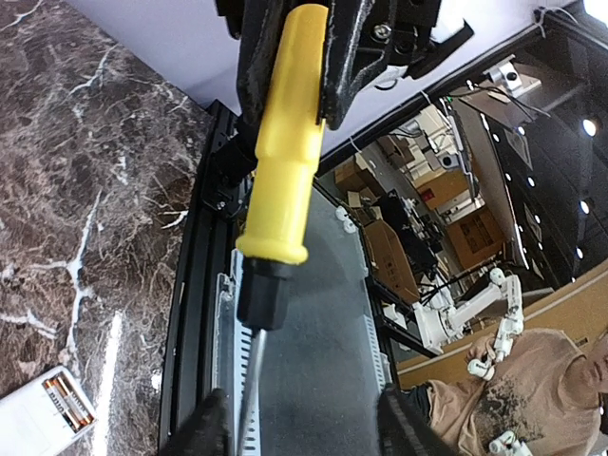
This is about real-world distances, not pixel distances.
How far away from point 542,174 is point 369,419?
5.381m

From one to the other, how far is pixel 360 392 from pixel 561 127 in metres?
4.593

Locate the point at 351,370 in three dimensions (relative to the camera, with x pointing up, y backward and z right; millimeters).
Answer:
(-252, -542, 99)

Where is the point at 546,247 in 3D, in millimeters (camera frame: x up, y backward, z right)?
(-311, -4392, 4251)

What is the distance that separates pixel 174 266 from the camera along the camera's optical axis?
13.97 inches

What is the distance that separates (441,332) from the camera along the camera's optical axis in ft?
2.915

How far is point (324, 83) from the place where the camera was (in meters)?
0.070

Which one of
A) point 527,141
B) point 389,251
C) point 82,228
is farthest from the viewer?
point 527,141

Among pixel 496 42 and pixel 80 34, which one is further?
pixel 496 42

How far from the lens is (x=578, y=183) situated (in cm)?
322.6

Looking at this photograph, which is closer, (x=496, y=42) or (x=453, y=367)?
(x=496, y=42)

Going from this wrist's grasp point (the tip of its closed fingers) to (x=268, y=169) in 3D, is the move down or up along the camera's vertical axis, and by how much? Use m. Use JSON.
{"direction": "up", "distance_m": 0.068}

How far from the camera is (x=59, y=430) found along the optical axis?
15.9 centimetres

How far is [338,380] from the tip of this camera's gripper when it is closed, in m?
0.455

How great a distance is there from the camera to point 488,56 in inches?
22.41

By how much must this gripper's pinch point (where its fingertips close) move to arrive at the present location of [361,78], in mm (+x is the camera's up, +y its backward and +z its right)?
(112, -23, 23)

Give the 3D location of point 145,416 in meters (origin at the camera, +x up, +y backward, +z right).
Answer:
(-0.166, -0.235, -0.133)

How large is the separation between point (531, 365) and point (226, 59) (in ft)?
3.582

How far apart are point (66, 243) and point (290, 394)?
12.70 inches

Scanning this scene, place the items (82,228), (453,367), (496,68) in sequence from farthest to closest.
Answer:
(453,367) > (496,68) > (82,228)

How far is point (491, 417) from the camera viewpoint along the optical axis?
2.217ft

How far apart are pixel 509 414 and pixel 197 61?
3.726 feet

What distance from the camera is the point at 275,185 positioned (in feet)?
0.253

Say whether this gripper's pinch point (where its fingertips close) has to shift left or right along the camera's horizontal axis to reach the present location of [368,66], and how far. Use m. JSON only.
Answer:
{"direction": "right", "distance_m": 0.026}

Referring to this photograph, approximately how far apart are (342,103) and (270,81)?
0.74 inches

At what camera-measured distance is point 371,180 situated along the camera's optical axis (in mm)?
3635

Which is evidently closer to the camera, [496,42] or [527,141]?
[496,42]
